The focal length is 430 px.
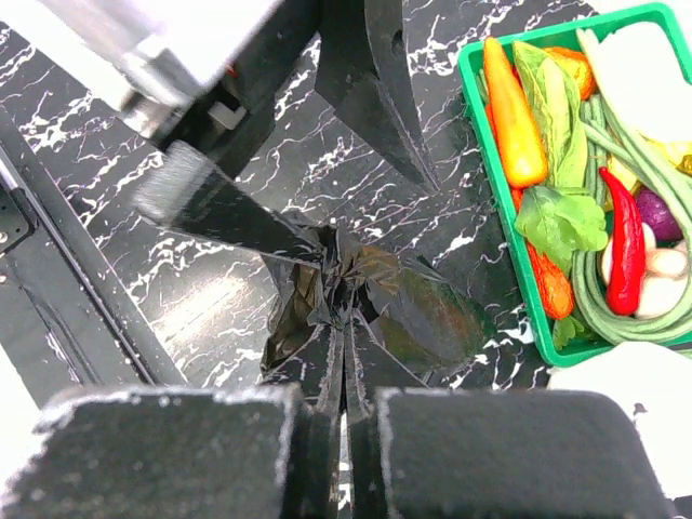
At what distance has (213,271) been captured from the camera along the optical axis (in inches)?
20.63

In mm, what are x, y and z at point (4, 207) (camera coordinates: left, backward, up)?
(456, -552, 75)

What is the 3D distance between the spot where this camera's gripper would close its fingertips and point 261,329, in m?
0.38

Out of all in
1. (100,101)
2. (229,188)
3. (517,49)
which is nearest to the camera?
(229,188)

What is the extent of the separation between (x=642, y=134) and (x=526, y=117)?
11.5 centimetres

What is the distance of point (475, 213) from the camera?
512 millimetres

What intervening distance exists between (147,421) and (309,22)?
14.4 centimetres

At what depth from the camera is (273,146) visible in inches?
21.63

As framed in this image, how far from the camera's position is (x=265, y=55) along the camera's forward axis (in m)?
0.13

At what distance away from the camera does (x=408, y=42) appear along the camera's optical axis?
0.56 m

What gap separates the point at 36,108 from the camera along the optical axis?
0.59m

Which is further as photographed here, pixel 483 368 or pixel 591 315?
pixel 483 368

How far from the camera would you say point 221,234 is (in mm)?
126

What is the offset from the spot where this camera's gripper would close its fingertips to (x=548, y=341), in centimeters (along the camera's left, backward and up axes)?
(-20.0, -27.1, -5.7)

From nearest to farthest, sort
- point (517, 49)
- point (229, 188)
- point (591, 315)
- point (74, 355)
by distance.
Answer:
point (229, 188), point (591, 315), point (517, 49), point (74, 355)

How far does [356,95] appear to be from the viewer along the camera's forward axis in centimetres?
17.0

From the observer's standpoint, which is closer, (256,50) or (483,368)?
(256,50)

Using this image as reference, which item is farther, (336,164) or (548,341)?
(336,164)

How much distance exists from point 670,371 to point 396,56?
379 millimetres

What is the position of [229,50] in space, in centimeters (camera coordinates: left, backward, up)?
(1.7, -6.1, 3.1)

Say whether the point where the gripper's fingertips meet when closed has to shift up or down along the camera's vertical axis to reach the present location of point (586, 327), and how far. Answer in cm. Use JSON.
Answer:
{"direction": "down", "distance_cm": 4.8}

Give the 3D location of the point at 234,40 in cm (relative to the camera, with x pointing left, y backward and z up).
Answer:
(1.7, -6.0, 3.2)

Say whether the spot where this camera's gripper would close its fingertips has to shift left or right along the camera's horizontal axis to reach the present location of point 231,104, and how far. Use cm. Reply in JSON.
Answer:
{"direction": "left", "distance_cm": 3.7}

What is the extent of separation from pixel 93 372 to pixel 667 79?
0.73 metres

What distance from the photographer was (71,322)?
52.3cm

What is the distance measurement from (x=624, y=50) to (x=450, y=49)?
201mm

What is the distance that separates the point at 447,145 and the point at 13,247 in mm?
575
